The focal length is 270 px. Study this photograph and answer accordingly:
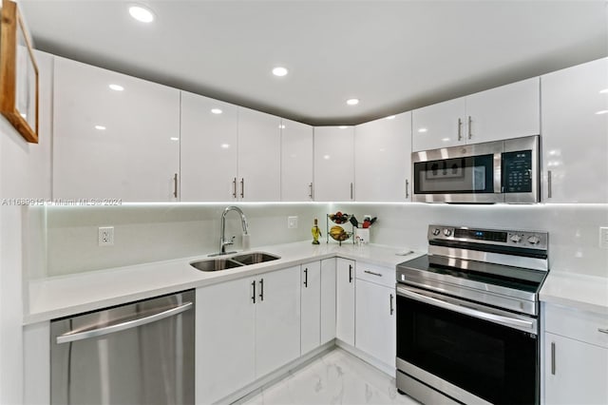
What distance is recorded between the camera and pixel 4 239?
804 millimetres

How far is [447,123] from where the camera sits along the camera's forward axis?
2.05 meters

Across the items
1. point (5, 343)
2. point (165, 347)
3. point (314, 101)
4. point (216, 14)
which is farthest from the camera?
point (314, 101)

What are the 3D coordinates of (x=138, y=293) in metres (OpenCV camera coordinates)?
(-0.89, 0.49, 1.42)

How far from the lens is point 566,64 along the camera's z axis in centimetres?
171

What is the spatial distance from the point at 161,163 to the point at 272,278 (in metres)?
1.14

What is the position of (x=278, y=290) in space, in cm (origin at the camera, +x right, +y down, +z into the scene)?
(-20, 68, 206)

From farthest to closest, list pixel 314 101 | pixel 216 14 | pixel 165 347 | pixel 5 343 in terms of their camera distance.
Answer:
pixel 314 101 → pixel 165 347 → pixel 216 14 → pixel 5 343

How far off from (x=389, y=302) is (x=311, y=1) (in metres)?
2.02

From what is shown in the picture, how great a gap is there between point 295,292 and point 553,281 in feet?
5.55

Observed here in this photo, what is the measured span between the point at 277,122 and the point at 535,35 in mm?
1843

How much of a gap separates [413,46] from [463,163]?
93 cm

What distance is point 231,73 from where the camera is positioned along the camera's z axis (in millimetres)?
1853

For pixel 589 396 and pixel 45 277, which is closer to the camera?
pixel 589 396

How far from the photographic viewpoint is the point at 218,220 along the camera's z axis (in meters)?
2.41

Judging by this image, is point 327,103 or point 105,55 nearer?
point 105,55

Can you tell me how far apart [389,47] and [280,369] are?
94.9 inches

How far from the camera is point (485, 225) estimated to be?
211cm

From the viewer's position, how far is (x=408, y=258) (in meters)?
2.24

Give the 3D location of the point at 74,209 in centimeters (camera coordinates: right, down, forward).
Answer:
(-149, 5, 172)

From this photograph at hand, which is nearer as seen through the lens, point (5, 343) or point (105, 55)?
point (5, 343)

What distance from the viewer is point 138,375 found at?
1.44m

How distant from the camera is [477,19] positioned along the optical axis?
1291 millimetres
